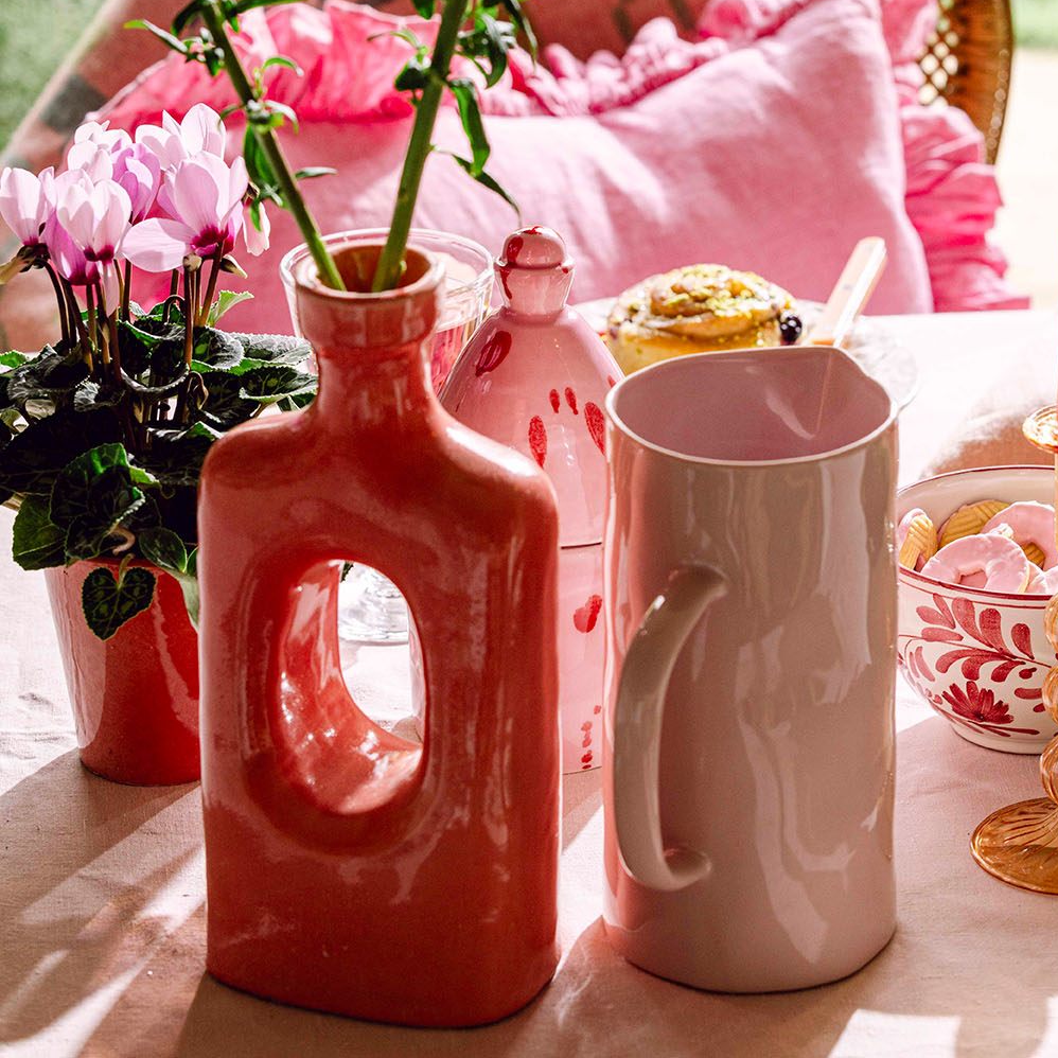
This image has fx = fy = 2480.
- camera distance difference the white plate located at x=859, y=348 vs the pink lidded jar located at x=564, y=436: 414 mm
- camera-to-surface at x=147, y=463 distance: 933 mm
- the coral ceramic bottle vase located at x=282, y=713 depth from viewpoint: 848 mm
- measured depth of the surface at x=938, y=226: 2057 mm
- the surface at x=532, y=335 distance to camera: 961 mm
- estimated 3D distance, the coral ceramic bottle vase located at x=282, y=713 to the surface at x=938, y=226: 1279 mm
- depth to the surface at x=945, y=357: 1413 mm
